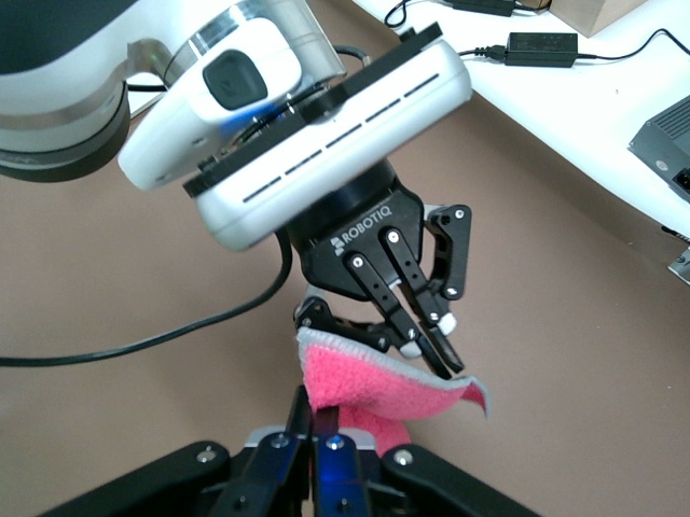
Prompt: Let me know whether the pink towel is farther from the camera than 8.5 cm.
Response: yes

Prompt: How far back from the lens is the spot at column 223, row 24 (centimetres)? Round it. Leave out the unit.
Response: 18

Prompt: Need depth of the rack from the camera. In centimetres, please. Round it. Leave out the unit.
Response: not in this picture

